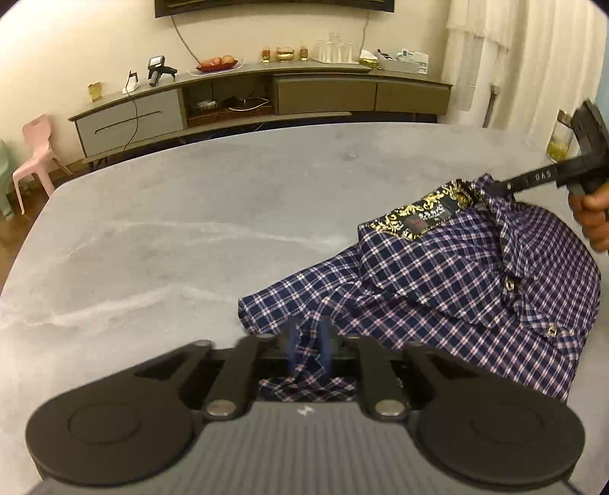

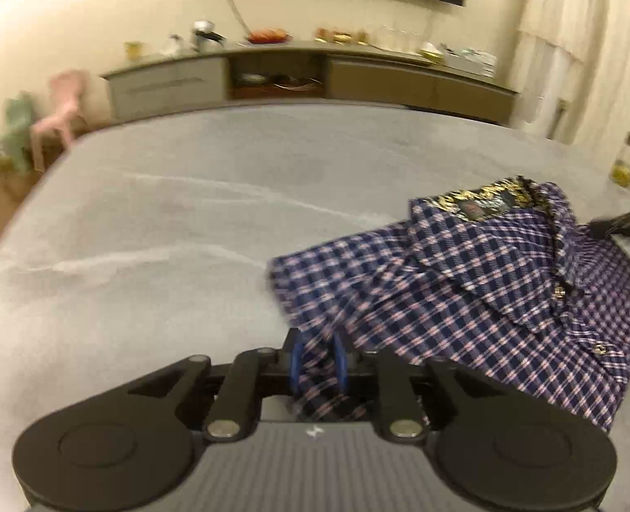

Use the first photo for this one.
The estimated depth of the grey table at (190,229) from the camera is 0.9 feet.
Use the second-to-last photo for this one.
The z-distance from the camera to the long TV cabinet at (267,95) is 4.9 feet.
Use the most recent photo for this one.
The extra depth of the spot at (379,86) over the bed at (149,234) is 3.8 feet.
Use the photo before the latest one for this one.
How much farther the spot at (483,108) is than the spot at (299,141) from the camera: 3.7 feet.
